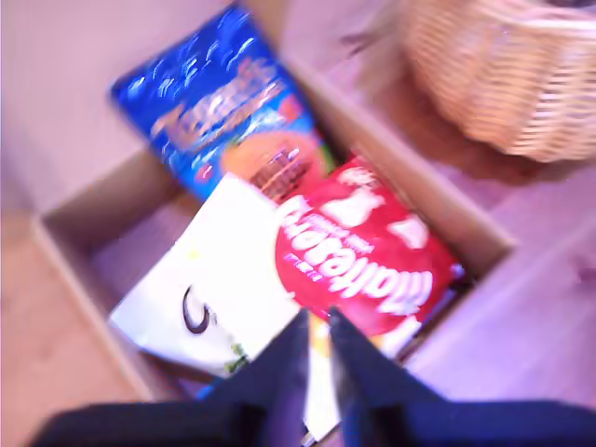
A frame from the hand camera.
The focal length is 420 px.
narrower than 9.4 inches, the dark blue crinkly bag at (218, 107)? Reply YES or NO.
YES
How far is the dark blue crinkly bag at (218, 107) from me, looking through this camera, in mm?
271 millimeters
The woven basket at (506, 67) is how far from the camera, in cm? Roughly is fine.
25 centimeters
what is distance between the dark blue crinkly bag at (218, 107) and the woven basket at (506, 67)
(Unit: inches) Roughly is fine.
7 inches
